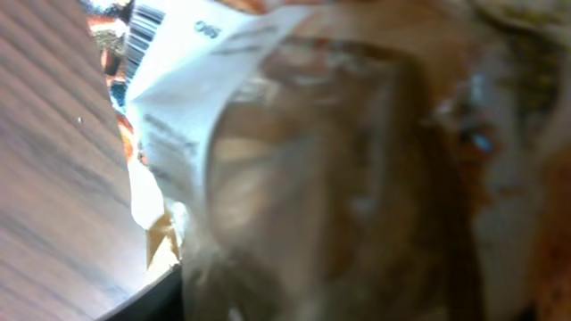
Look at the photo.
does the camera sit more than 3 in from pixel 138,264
Yes

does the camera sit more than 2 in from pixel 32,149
Yes

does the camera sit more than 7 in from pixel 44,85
No

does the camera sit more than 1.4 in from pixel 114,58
Yes

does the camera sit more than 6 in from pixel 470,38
No

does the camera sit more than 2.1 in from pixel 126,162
Yes

